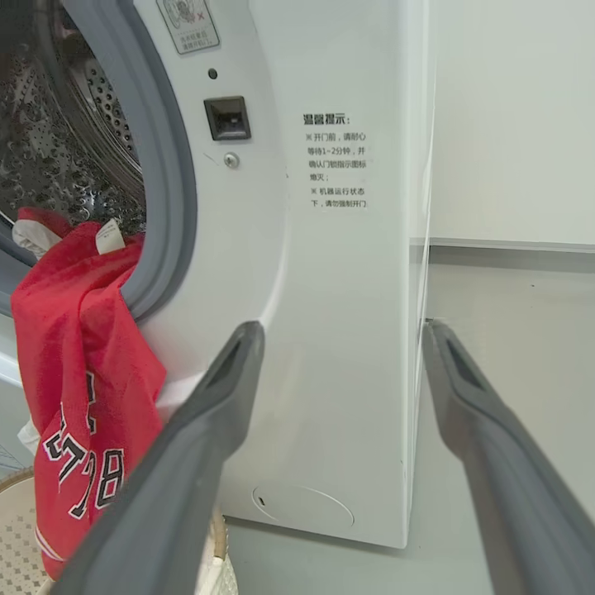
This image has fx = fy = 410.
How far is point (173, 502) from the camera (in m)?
0.06
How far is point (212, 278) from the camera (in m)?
0.28
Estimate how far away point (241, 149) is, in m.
0.22
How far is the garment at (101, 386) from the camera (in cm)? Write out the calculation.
Real size: about 12.5 cm
Edges: (25, 395), (163, 380)
Size in pixels = sqrt((163 - 25)^2 + (395 - 380)^2) = 139 px
Depth = focal length * real size / size in pixels = 410 * 12.5 / 139 = 36.9 cm
